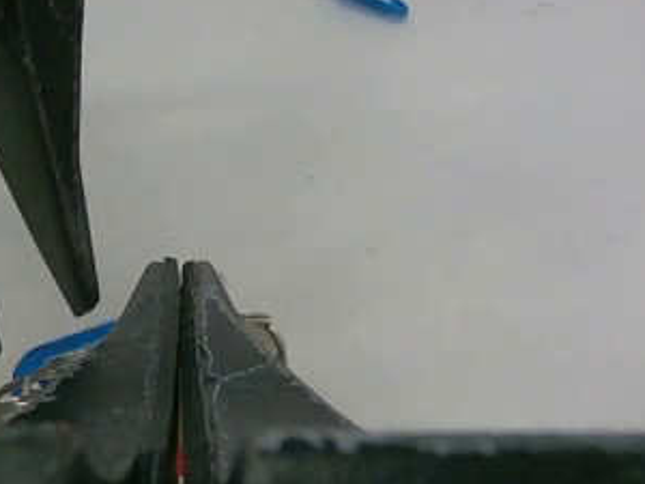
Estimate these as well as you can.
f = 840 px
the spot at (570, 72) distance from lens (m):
0.474
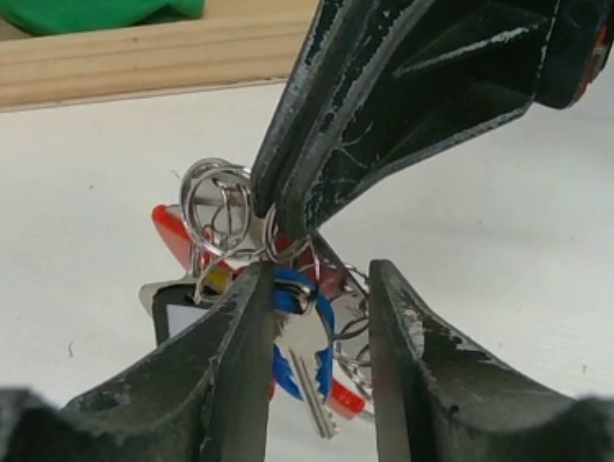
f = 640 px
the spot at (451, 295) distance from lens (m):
0.349
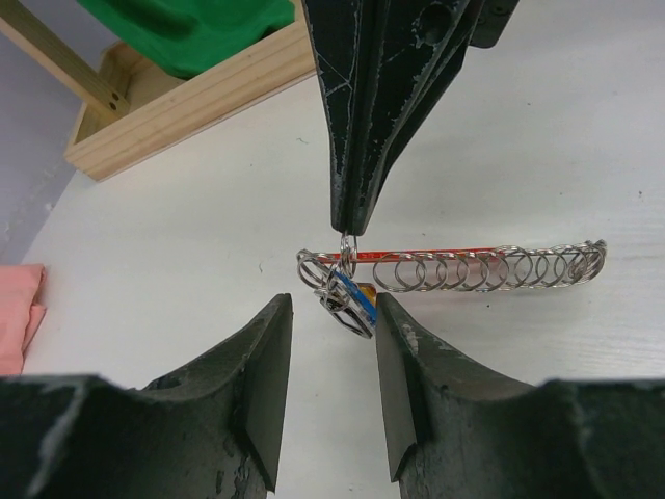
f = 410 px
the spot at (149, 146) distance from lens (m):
0.486
